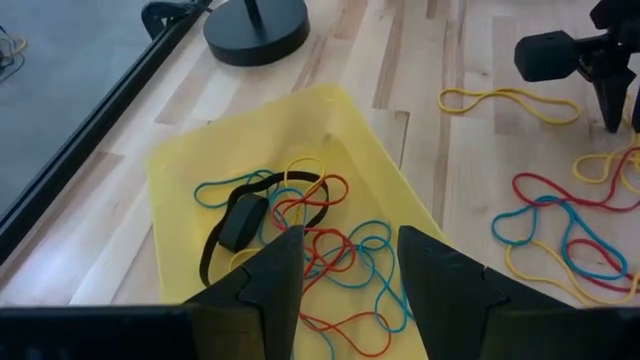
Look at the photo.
- dist the yellow bin at column 180, row 171 to the surface at column 71, row 111: 200.4 cm.
- viewer distance to the surface at column 343, row 126: 32.6 cm.
- foreground pick, the yellow bin at column 180, row 171 vs the surface at column 71, row 111: The yellow bin at column 180, row 171.
- the surface at column 432, row 37/the surface at column 288, row 100 farther from lens: The surface at column 432, row 37.
